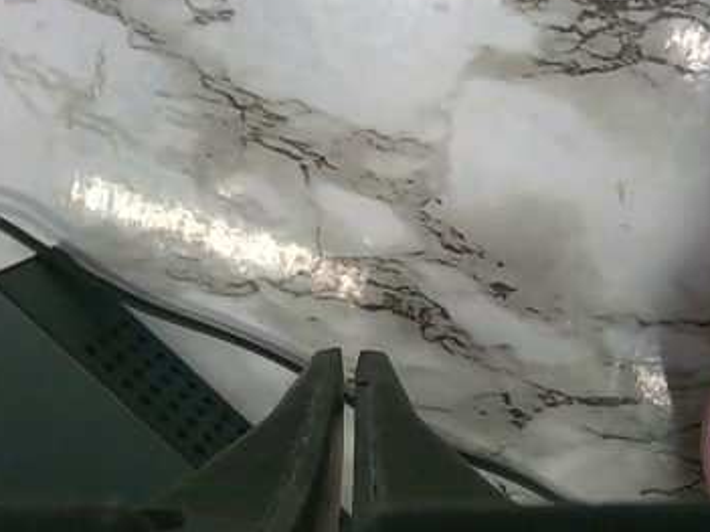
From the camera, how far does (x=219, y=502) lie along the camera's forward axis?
0.261 ft

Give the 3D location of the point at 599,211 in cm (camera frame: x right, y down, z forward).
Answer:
(4.8, -1.1, 15.3)

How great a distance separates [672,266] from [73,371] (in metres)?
0.12

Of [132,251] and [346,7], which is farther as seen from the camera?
[132,251]

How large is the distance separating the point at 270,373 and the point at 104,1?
85 mm

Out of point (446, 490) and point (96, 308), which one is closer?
point (446, 490)

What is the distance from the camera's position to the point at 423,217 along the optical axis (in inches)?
6.32

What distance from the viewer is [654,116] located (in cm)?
14.6

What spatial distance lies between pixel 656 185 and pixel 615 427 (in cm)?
5.2

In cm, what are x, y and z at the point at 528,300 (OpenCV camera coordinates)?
(3.6, 0.7, 16.1)

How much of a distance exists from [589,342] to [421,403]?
0.04 meters

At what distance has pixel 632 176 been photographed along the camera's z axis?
0.492 ft

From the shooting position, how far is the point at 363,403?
113 mm

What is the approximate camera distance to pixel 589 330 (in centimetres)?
16.0

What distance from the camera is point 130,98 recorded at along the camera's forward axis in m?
0.17

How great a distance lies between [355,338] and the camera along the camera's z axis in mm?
171

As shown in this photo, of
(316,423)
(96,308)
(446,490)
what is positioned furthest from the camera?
(96,308)

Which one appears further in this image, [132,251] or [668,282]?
[132,251]

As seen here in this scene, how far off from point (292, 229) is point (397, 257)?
23 mm

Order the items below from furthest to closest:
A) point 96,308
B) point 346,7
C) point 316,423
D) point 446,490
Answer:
point 96,308 > point 346,7 > point 316,423 > point 446,490

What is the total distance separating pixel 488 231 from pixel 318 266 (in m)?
0.04

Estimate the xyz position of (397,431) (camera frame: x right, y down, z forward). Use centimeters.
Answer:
(0.5, 2.1, 10.1)

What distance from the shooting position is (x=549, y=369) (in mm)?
165
